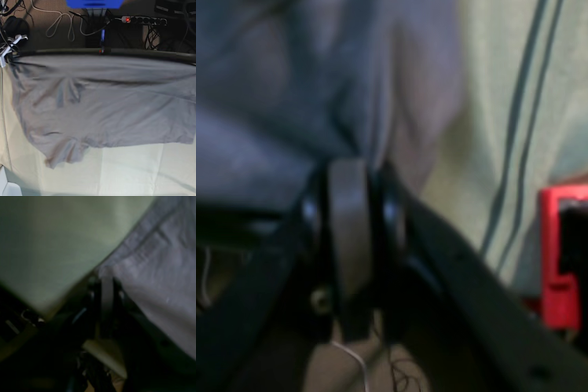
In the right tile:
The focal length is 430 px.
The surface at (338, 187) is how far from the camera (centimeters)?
The camera is 10.1 cm from the surface at (338, 187).
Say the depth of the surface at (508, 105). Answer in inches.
Estimated at 6.7 in.
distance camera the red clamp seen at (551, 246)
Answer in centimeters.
Estimated at 16.8 cm.
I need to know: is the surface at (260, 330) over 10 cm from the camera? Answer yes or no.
no
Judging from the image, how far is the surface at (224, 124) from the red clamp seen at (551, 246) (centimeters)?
I get 12.6 cm.
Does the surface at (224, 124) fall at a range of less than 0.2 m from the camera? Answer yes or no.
yes
